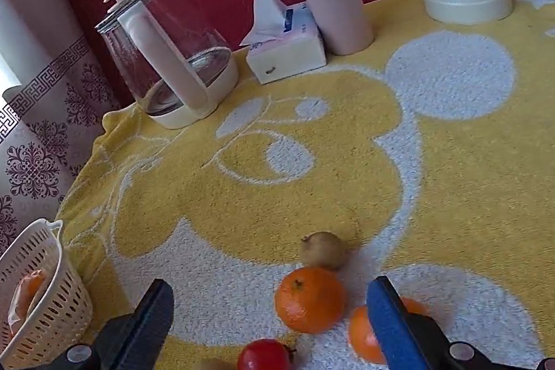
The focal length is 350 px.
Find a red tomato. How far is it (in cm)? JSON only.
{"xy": [265, 361], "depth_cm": 17.4}
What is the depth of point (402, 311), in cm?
9.1
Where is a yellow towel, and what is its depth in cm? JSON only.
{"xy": [528, 173], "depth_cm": 19.1}
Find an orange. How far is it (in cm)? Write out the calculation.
Position in the image: (308, 300)
Edges: (274, 300), (345, 300)
Size in the image = 345 - 274 = 71 px
Real size ~ 4.0 cm
Distance from the camera = focal length * real size / size in the image = 350 * 4.0 / 71 = 19.7 cm
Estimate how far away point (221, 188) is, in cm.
32.6
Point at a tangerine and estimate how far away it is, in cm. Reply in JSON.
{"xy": [362, 338], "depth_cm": 15.4}
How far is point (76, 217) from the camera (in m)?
0.41
